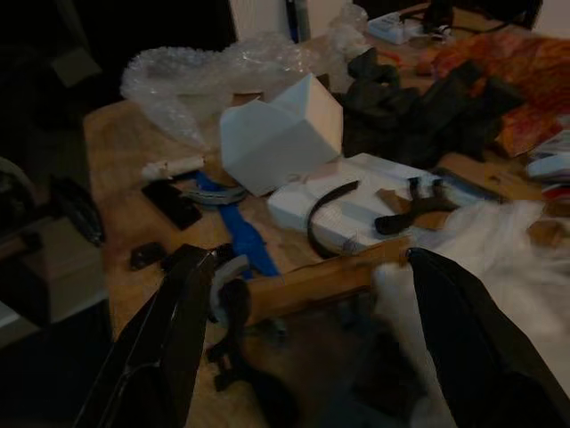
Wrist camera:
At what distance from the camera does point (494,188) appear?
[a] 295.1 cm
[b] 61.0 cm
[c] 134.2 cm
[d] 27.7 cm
[d]

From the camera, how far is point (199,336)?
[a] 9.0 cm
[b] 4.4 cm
[a]

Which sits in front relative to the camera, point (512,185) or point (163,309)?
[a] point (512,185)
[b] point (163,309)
[b]

